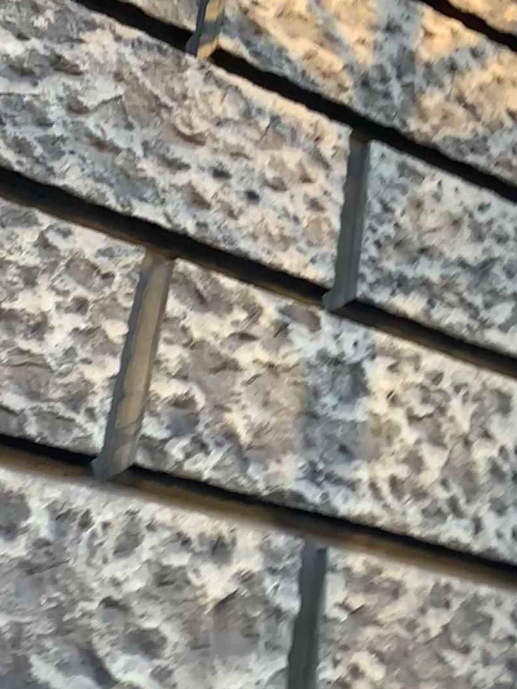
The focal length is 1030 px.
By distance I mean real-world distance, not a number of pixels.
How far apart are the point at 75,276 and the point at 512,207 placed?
4.11ft

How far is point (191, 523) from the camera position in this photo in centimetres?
201

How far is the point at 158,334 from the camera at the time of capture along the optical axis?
2113mm

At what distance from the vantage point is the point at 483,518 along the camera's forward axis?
2349mm

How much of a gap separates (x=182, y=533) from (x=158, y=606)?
14 cm

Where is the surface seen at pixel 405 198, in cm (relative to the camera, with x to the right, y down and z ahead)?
(37, -37, 256)

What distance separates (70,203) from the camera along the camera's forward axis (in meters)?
2.10

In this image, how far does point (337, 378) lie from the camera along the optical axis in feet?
7.51

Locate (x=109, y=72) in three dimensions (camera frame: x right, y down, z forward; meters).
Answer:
(-0.32, -0.59, 2.21)

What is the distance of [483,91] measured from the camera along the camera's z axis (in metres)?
2.81

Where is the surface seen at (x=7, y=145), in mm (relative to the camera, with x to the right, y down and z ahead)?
(-496, -395, 2052)

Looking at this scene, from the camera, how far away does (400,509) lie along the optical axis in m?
2.26

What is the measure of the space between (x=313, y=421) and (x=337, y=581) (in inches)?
13.0

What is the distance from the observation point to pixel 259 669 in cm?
199

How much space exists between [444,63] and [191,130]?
0.87 meters

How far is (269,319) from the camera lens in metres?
2.25
